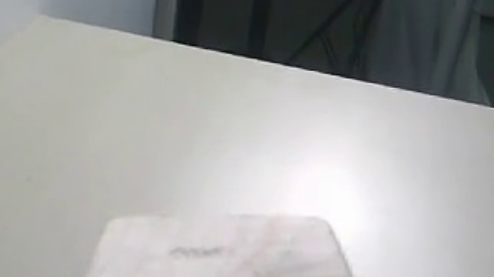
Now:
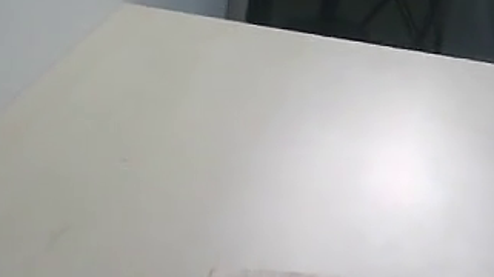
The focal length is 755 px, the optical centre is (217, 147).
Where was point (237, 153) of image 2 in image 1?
[155, 171]
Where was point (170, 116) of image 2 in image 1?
[83, 130]
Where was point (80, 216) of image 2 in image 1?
out of view
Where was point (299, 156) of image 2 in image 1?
[222, 176]
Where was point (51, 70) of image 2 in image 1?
out of view
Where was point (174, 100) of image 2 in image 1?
[89, 114]
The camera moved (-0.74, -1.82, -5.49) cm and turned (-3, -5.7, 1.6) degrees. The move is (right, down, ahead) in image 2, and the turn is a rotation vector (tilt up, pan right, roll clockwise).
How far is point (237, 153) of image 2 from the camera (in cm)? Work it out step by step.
Same point in image 1: (155, 171)
Lens distortion: small
Corrected for the turn = (155, 171) rotated by (3, 5.7, -1.6) degrees = (230, 132)
Disparity in y = 132 - 153 = -21 px
Pixels from centre = 132 - 147 = -15 px
Depth = (focal length · move down - pixels from centre · move ahead) / disparity = (755 · (-1.82) - (-15) · (-5.49)) / (-21) = (-1374.1 - 82.35) / (-21) = -1456.45 / (-21) = 69.4 cm
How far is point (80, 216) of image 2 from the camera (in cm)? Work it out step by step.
Same point in image 1: out of view, so can't triangulate
Depth ≈ 60.5 cm
